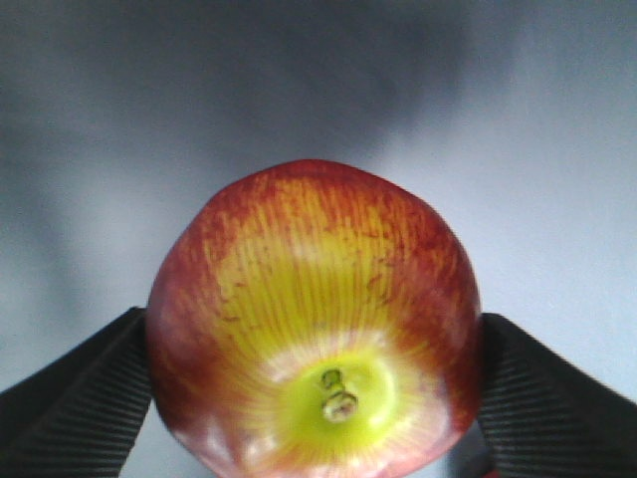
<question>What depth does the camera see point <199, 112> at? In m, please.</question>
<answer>Looks like 0.232 m.</answer>
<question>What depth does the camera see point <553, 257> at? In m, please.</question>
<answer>Looks like 0.240 m.</answer>
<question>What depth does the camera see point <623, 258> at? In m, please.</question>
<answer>Looks like 0.236 m.</answer>
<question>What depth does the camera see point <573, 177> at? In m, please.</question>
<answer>Looks like 0.229 m.</answer>
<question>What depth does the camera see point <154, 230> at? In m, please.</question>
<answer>Looks like 0.252 m.</answer>
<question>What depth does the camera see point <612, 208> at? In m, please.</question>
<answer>Looks like 0.231 m.</answer>
